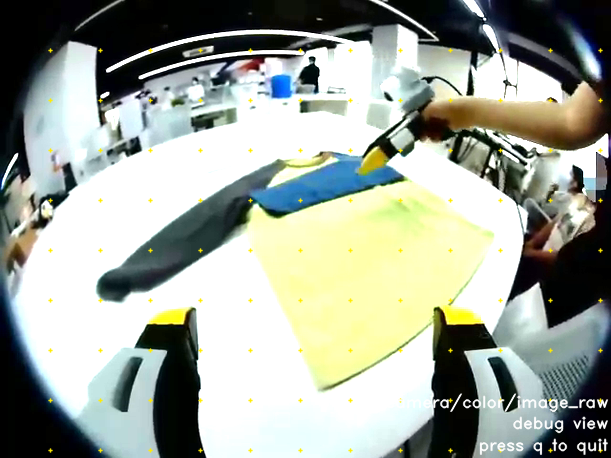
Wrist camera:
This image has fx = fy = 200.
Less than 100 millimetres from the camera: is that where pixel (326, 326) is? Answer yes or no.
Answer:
No
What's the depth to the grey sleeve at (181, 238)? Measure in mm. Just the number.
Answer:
251
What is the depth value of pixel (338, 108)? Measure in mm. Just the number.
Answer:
2766
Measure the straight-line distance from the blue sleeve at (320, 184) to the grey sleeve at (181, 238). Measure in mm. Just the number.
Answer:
250
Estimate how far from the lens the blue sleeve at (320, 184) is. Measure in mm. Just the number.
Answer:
361
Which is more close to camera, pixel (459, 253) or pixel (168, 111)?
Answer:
pixel (459, 253)
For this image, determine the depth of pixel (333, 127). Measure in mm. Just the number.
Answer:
780
